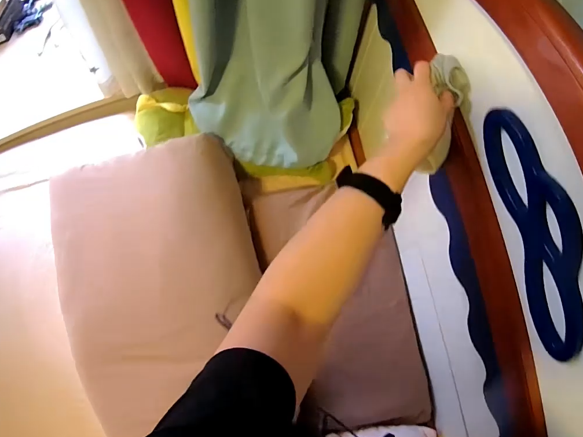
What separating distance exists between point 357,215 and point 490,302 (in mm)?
239

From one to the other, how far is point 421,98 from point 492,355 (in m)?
0.366

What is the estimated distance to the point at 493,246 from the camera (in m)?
0.393

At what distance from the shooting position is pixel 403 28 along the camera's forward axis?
52.4 cm

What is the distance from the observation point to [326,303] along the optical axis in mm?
310

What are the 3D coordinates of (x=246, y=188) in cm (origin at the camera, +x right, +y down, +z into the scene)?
(-11.6, -7.5, 90.5)

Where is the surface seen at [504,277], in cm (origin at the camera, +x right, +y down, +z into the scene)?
(25.7, 7.8, 37.8)

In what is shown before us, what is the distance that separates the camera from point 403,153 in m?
0.361

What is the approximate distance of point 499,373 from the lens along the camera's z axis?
0.398 m

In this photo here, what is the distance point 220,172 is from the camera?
74.9 cm

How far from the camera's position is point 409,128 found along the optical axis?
373mm

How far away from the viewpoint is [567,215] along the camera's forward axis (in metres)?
0.258

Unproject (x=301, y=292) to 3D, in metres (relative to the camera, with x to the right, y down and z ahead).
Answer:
(0.007, 0.062, 0.296)

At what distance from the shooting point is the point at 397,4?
0.518 metres

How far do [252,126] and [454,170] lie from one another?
0.489 metres

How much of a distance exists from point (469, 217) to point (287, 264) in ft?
0.883
